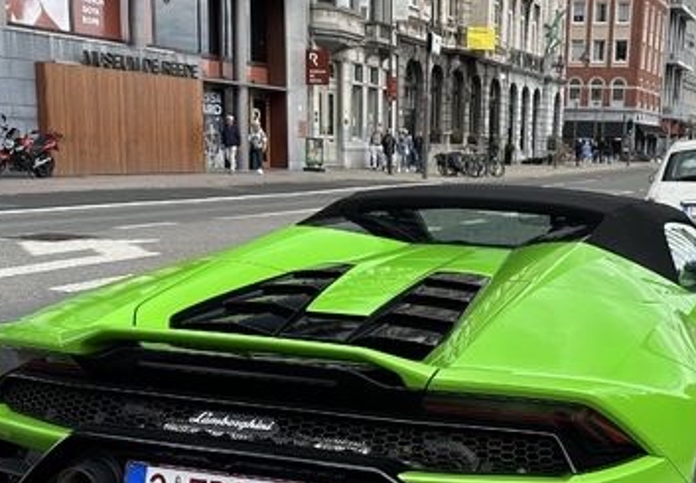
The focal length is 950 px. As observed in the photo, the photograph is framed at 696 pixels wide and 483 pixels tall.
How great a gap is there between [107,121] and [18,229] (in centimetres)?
1518

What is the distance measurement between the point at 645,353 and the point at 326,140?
37697 mm

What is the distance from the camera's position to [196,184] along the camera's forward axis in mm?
25740

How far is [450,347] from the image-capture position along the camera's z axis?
2.20 metres

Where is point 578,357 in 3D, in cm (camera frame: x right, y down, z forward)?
(53, 27, 214)

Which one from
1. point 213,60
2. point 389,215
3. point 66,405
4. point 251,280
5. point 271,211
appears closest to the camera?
point 66,405

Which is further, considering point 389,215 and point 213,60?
point 213,60

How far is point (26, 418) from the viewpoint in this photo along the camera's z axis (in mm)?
2527

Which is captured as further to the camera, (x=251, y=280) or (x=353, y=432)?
(x=251, y=280)

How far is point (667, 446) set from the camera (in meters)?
2.14

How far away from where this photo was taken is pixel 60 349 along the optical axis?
247 centimetres

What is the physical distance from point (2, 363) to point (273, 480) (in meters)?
0.98

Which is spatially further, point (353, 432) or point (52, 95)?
point (52, 95)

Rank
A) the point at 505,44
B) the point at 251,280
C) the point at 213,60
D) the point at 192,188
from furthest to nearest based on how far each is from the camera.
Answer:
the point at 505,44 > the point at 213,60 > the point at 192,188 > the point at 251,280

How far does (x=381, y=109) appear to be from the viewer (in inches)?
1709

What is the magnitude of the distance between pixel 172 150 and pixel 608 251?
2851 centimetres

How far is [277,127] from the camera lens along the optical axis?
122 feet

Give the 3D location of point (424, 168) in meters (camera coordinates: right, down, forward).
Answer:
(3.12, -2.95, 38.58)

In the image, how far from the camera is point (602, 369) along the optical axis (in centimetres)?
211

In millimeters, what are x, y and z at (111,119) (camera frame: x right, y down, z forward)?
(-6732, -3482, 28096)

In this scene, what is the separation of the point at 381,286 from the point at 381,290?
4 centimetres

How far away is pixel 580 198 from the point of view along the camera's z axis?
356cm

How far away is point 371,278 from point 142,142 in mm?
27379
